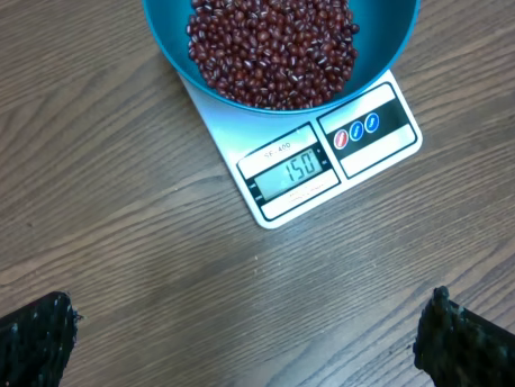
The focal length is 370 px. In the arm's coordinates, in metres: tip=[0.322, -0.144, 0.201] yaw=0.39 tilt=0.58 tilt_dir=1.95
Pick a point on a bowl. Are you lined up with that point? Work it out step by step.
Bowl: at (165, 33)
Going straight down, the gripper lands at: (248, 257)
Offset right in the image ≈ -0.055 m
Offset up in the image ≈ 0.146 m
Image right, in the arm's axes = (cos(yaw), sin(yaw)) = (cos(0.39), sin(0.39)) = (0.925, 0.380)
Image up, in the arm's axes = (-sin(yaw), cos(yaw)) = (-0.380, 0.925)
Move = offset right * image right + offset up * image up = -0.055 * (0.925, 0.380) + 0.146 * (-0.380, 0.925) = (-0.106, 0.114) m
Goal = tip + move = (0.322, -0.144) + (-0.106, 0.114) = (0.216, -0.030) m
Distance to move = sqrt((-0.106)^2 + 0.114^2) = 0.156 m
Lined up (within 0.02 m)? 0.156 >= 0.02, so no
